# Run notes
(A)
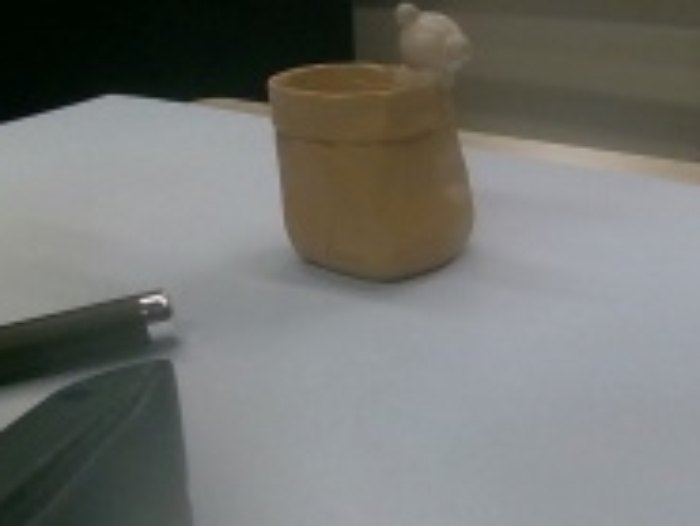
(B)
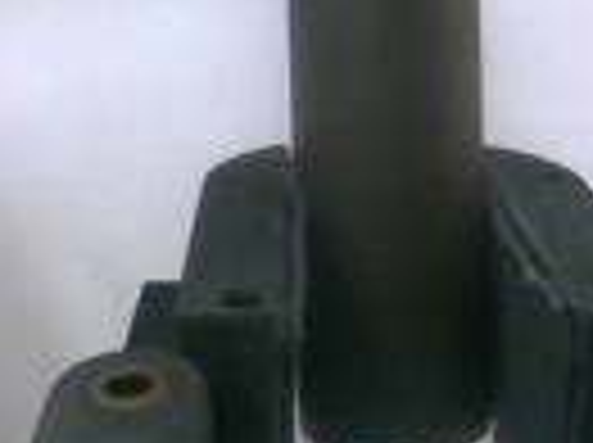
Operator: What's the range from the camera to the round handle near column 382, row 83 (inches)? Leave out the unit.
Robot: 3.3
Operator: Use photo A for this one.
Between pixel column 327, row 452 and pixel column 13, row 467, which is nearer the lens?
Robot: pixel column 13, row 467
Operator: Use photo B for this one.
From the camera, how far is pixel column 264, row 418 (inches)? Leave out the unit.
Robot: 2.8
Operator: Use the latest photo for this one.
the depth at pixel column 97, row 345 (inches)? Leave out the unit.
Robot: 10.2
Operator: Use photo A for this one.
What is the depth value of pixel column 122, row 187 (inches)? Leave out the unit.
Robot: 19.9
